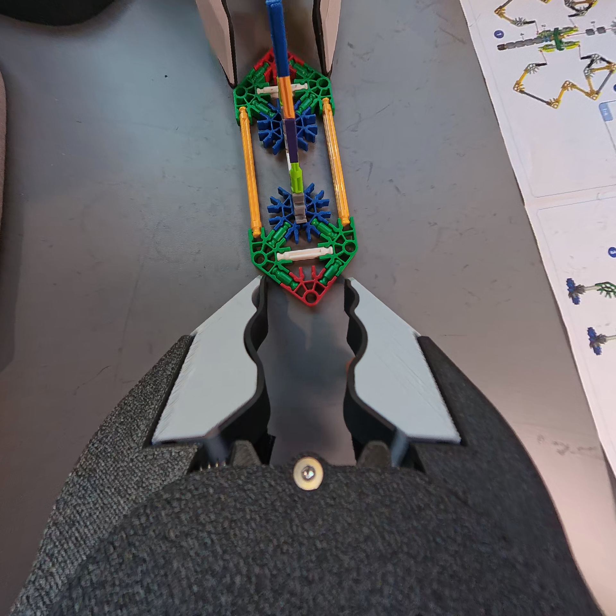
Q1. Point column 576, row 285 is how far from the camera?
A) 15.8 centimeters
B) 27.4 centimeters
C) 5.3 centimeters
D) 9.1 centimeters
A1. A

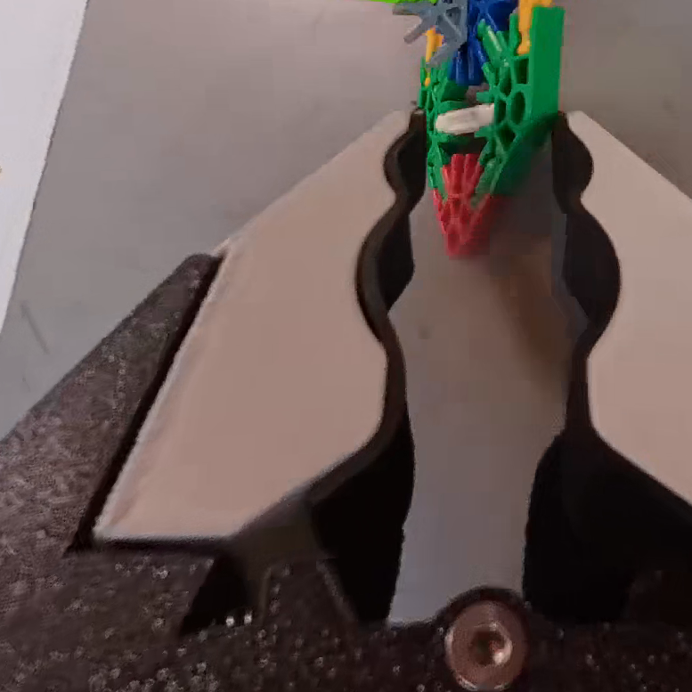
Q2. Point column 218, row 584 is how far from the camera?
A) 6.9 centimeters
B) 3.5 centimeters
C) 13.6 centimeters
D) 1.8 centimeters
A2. A

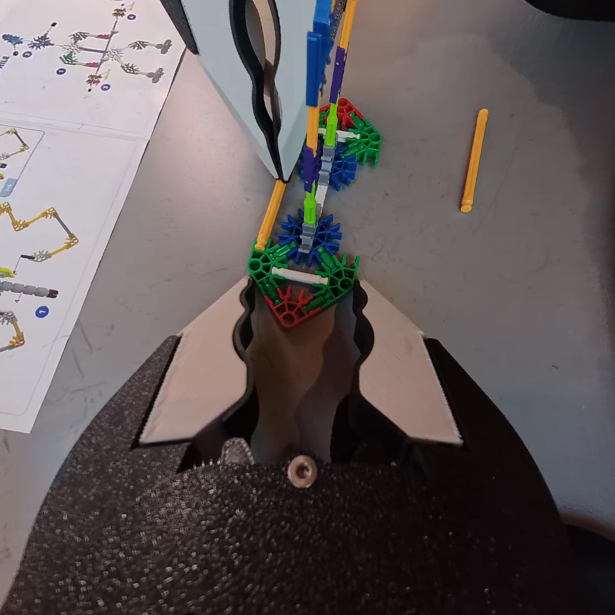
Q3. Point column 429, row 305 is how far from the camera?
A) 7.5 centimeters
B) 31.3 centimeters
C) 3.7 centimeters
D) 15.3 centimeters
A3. D

